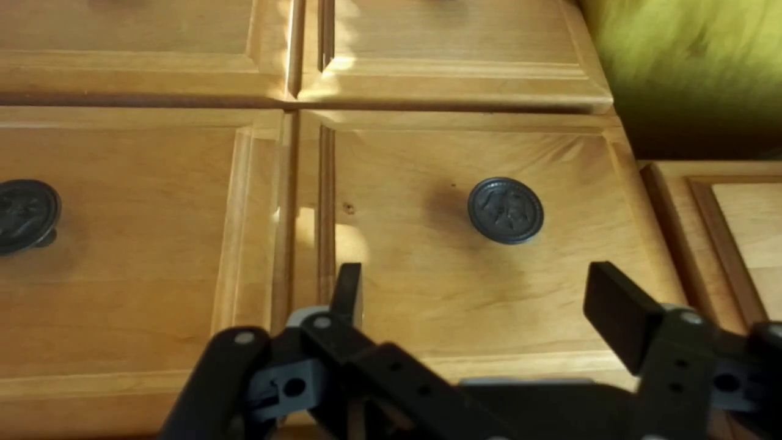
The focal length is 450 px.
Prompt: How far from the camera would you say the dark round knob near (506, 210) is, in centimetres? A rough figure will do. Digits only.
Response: 18

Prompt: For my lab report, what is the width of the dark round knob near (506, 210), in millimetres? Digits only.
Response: 31

